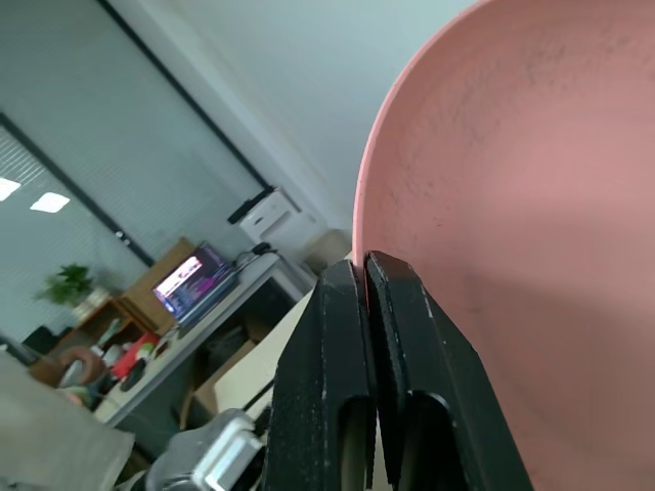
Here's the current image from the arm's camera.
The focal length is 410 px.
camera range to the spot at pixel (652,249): 11.8 cm
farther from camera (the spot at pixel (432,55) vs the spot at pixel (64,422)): the spot at pixel (64,422)
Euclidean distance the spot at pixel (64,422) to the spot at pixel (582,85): 114.0 cm
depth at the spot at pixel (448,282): 11.4 cm
